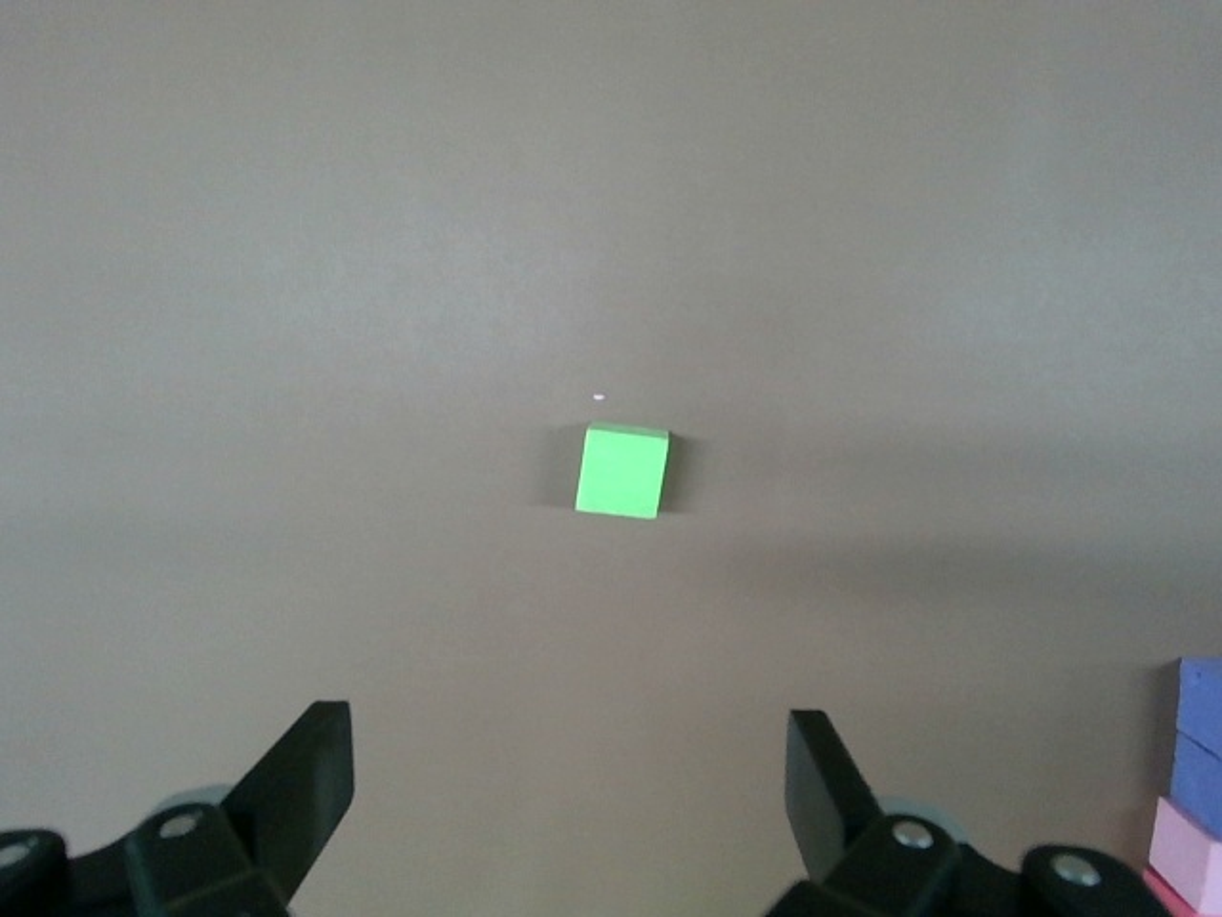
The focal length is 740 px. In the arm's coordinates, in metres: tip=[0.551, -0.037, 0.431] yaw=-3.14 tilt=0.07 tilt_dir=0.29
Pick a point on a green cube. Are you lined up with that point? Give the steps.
Green cube: at (625, 457)
Spot straight below the gripper: (639, 496)
Offset right in the picture ≈ -0.010 m
Offset up in the picture ≈ 0.029 m
Picture right, in the arm's axes = (cos(yaw), sin(yaw)) = (cos(-3.14), sin(-3.14)) = (-1.000, -0.002)
Picture up, in the arm's axes = (-sin(yaw), cos(yaw)) = (0.002, -1.000)
Move = offset right * picture right + offset up * picture up = -0.010 * (-1.000, -0.002) + 0.029 * (0.002, -1.000) = (0.010, -0.029) m
Goal = tip + move = (0.551, -0.037) + (0.010, -0.029) = (0.561, -0.066) m
Distance to move = sqrt(0.010^2 + (-0.029)^2) = 0.031 m
Lined up (within 0.02 m)? 0.031 >= 0.02, so no
